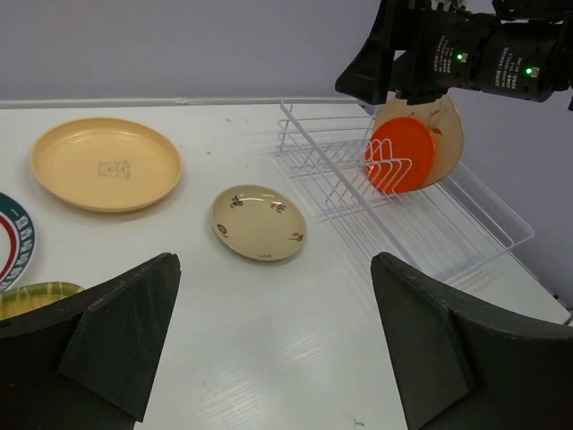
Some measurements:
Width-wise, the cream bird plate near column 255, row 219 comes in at 15.1cm.
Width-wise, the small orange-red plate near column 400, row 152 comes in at 14.1cm.
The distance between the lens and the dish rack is 71.6cm.
